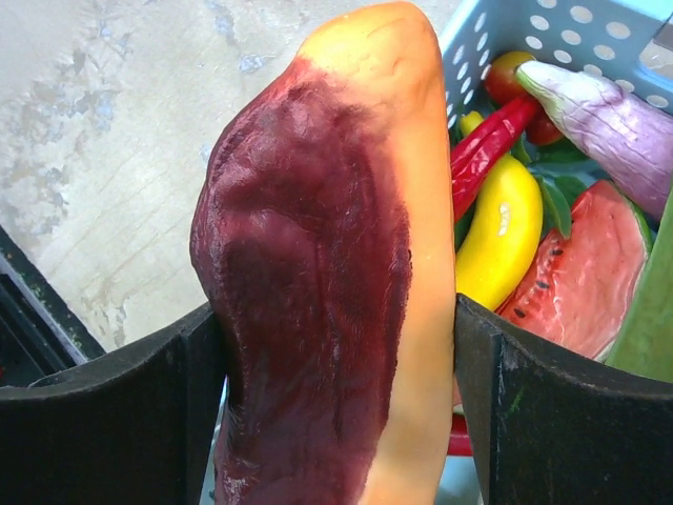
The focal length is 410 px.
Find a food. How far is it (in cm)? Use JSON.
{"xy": [321, 246], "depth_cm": 11.2}
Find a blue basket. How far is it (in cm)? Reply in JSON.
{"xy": [592, 36], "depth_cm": 16.1}
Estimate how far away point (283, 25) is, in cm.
27.4
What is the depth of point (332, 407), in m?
0.12
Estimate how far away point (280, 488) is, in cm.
11.7
